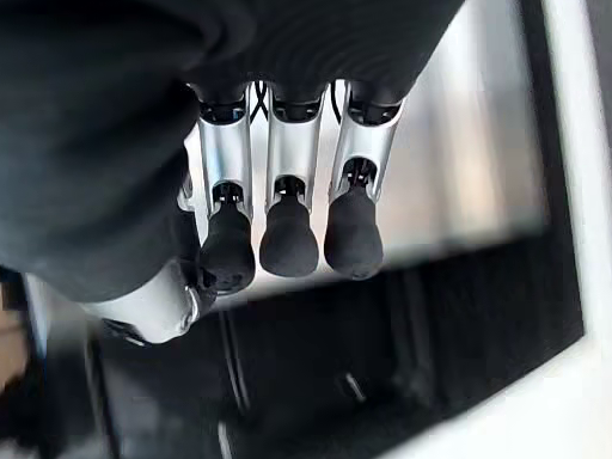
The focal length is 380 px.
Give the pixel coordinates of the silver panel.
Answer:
[469, 152]

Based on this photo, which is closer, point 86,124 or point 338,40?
point 86,124

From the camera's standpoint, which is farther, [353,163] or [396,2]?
[353,163]

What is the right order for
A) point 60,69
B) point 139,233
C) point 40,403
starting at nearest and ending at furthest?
point 60,69 → point 139,233 → point 40,403

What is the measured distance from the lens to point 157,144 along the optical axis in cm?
5.8

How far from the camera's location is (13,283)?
10.8cm

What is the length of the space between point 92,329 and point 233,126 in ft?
0.277

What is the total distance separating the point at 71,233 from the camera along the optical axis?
0.058 meters

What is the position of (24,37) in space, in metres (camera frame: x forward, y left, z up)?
(0.041, 0.033, 0.022)

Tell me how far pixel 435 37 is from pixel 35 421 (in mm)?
152

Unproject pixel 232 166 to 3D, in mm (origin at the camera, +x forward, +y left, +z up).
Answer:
(126, 25, 21)

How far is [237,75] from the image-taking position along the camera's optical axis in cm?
7.6

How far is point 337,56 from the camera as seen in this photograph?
0.076 meters

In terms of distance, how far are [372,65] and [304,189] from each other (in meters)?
0.054

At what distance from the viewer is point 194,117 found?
0.208ft

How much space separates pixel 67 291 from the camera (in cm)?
6.4

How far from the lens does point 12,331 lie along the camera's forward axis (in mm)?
107
